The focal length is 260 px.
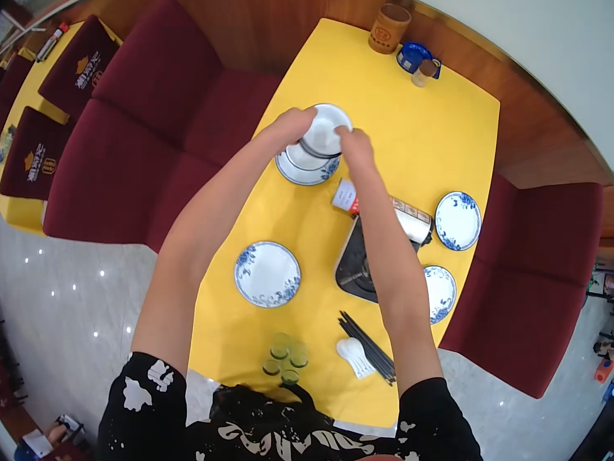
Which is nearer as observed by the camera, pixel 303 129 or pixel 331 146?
pixel 303 129

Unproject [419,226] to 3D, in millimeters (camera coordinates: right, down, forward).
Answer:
(252, -10, 536)

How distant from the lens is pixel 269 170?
62.4cm

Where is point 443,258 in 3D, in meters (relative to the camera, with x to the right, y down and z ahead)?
(0.368, 0.077, 0.615)

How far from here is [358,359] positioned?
0.595 metres

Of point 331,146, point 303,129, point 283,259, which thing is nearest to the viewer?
point 303,129

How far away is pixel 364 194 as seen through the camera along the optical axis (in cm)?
40.0

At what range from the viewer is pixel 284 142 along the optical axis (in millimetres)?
371

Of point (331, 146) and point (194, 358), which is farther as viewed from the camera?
point (194, 358)

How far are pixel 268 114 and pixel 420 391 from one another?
0.689 meters

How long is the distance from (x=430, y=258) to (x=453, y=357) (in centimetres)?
126.9

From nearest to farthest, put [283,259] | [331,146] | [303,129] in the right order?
[303,129]
[331,146]
[283,259]

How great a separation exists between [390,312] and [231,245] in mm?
425

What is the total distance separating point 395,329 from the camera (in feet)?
1.071

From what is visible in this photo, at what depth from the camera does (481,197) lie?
613mm

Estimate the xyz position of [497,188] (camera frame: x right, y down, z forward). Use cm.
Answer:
(86.2, -19.5, 90.6)

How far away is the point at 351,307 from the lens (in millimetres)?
609

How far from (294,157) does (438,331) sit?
610 millimetres

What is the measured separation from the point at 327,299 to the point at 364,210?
0.299m

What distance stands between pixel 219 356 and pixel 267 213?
1.372 ft

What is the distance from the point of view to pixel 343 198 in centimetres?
54.2

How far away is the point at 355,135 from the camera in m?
0.417

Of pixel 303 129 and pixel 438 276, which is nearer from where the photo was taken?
pixel 303 129
